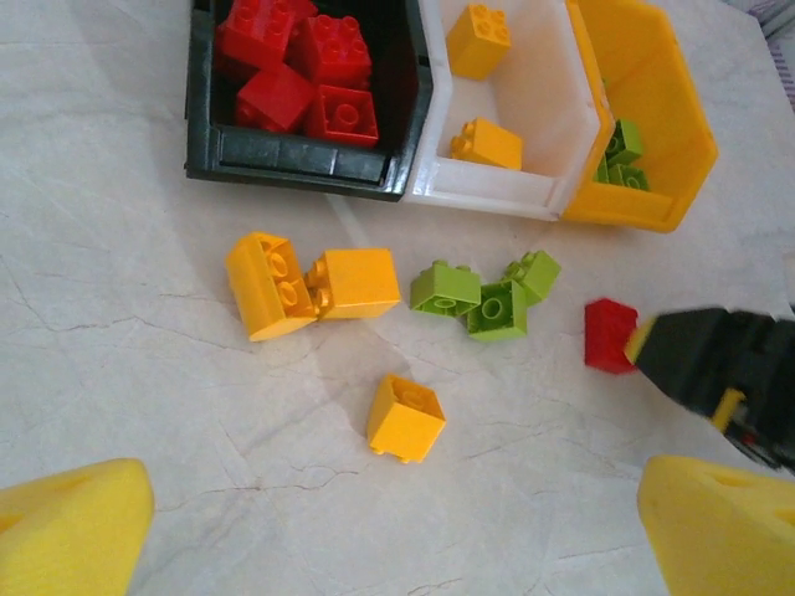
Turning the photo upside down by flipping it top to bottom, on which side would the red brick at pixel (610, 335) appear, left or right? right
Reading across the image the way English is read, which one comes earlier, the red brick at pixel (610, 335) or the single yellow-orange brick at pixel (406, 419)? the single yellow-orange brick
